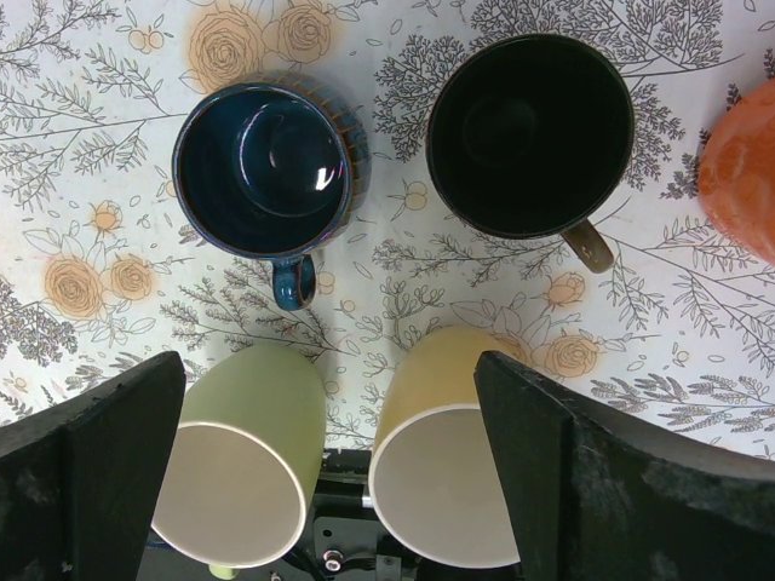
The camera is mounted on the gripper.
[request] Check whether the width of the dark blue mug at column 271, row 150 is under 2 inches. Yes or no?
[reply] no
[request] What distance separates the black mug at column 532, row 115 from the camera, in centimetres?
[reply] about 24.4 centimetres
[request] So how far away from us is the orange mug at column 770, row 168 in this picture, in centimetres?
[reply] about 18.7 centimetres
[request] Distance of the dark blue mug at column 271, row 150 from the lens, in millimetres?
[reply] about 273 millimetres
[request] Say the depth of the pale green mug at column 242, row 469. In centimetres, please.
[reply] about 28.2 centimetres
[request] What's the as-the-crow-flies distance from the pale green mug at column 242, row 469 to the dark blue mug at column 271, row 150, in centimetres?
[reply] about 17.0 centimetres
